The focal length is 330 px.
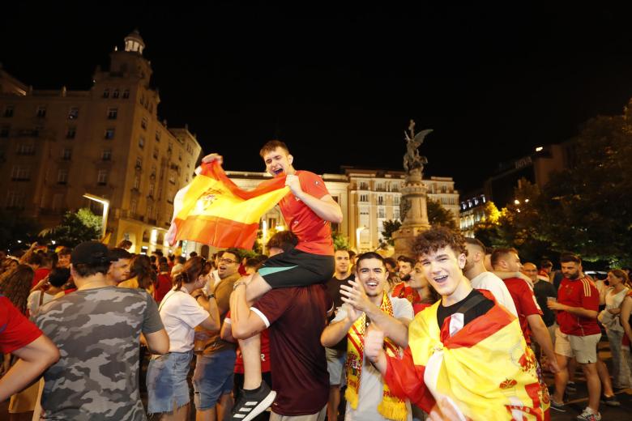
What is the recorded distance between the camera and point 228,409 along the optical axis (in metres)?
5.13

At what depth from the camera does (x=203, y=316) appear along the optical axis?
455 cm

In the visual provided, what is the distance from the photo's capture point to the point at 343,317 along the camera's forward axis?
359cm

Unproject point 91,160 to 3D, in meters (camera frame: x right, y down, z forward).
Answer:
(-29.50, -6.56, 43.91)

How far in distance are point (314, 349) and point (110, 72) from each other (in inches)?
2166

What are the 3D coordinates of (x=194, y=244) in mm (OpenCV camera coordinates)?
(-22832, 6491, 62844)

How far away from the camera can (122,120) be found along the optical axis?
1750 inches

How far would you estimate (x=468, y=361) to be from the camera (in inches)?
87.8

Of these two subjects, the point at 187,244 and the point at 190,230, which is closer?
the point at 190,230

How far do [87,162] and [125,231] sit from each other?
11.0m

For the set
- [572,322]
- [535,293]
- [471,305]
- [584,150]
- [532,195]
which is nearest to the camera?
[471,305]

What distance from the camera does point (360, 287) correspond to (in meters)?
2.75

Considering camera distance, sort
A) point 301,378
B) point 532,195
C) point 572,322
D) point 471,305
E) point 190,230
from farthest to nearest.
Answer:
point 532,195, point 572,322, point 190,230, point 301,378, point 471,305

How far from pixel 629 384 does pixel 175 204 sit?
1016cm

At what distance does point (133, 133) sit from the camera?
44.2m

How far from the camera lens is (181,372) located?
175 inches

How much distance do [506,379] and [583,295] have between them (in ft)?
19.8

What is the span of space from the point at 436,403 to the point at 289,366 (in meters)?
1.38

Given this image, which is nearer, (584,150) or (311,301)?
(311,301)

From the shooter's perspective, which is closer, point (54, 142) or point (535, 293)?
point (535, 293)

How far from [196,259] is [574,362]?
8.12 meters

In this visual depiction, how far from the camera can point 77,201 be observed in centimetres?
4269

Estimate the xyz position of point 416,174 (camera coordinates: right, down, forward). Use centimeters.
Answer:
(830, -297, 2744)
